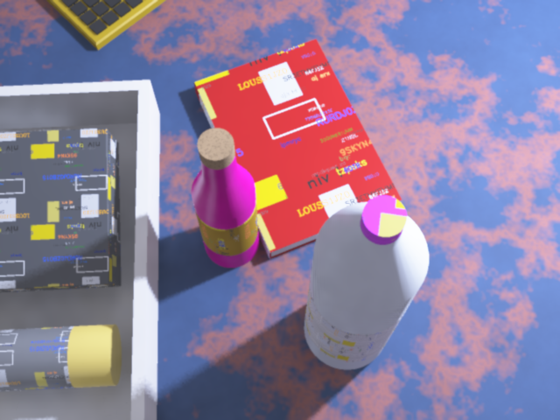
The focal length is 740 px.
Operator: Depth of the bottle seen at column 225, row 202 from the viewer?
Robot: Around 66.6 cm.
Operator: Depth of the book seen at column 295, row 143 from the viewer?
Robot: Around 84.6 cm.
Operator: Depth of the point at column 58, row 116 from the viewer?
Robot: Around 85.4 cm.
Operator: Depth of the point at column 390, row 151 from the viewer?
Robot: Around 86.6 cm.
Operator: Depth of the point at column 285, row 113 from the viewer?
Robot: Around 86.1 cm.
